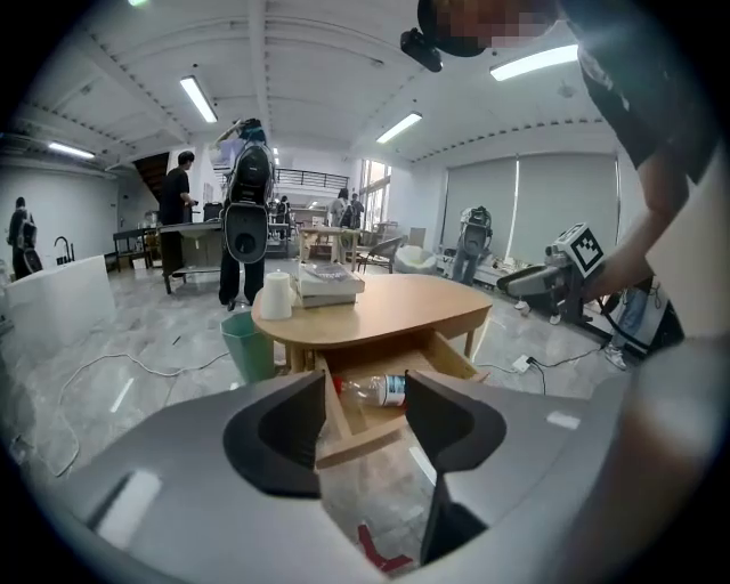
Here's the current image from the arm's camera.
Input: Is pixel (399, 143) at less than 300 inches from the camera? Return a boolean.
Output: true
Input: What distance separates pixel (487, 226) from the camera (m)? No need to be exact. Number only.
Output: 2.12
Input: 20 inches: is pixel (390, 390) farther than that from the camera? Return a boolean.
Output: false
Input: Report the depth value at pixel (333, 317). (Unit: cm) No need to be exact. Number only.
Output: 43
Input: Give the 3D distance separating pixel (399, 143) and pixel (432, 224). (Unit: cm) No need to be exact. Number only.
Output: 212
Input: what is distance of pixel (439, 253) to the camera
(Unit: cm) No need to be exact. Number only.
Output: 405
